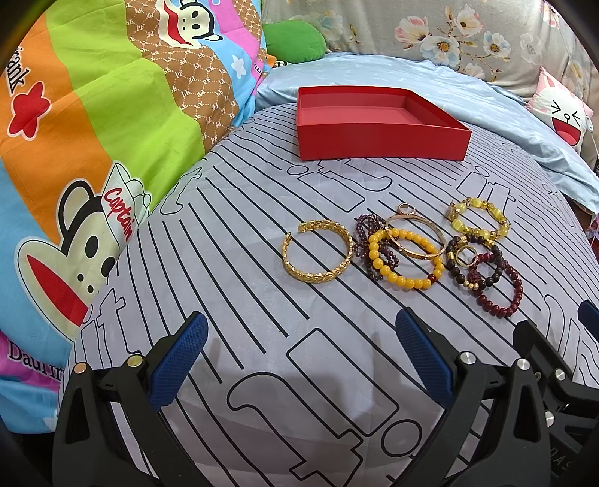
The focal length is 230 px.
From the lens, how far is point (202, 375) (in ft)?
0.42

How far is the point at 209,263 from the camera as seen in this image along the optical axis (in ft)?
0.62

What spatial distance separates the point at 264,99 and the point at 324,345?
545 millimetres

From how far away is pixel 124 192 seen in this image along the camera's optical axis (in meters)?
0.23

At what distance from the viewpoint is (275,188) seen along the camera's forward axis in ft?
0.79

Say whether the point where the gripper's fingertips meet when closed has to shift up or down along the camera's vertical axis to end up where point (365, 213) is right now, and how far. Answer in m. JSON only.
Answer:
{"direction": "up", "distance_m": 0.063}

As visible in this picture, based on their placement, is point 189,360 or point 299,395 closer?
point 189,360

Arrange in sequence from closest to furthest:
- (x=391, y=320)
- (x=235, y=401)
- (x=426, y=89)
(x=235, y=401)
(x=391, y=320)
(x=426, y=89)

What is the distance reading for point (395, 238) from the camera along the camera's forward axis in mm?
183

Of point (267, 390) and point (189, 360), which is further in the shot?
point (267, 390)

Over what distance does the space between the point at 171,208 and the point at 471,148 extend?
18.19 inches

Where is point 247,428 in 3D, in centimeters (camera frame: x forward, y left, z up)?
(10.3, 3.1, -11.1)

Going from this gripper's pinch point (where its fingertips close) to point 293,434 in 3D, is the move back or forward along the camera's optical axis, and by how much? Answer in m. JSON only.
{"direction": "back", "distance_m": 0.031}

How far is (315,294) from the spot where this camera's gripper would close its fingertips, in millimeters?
34

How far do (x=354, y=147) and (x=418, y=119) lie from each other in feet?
0.75

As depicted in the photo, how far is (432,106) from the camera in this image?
0.30 m

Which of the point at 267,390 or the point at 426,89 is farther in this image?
the point at 426,89

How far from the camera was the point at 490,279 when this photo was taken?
13.2cm

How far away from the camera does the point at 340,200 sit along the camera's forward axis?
0.22 meters

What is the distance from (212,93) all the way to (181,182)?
191 mm

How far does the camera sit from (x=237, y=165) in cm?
28.8

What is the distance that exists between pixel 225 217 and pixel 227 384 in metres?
0.15

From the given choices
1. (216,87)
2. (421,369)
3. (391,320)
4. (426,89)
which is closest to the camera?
(421,369)

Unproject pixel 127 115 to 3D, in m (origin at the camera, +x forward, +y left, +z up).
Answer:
(0.219, 0.242, 0.180)

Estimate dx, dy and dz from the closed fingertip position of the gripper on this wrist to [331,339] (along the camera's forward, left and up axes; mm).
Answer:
(8, -21, -27)

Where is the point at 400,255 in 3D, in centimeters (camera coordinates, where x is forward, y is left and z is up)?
(17.5, -8.2, -0.9)

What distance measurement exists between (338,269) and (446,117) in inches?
12.45
